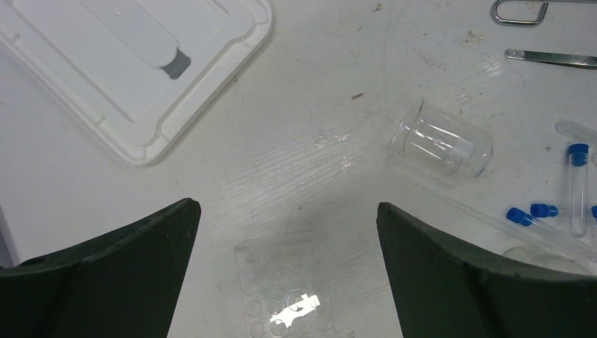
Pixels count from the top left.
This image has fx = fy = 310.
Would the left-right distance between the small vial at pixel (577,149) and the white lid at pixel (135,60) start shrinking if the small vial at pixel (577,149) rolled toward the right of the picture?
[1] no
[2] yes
1
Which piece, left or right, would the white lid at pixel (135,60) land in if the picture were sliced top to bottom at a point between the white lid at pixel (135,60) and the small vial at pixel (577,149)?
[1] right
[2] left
2
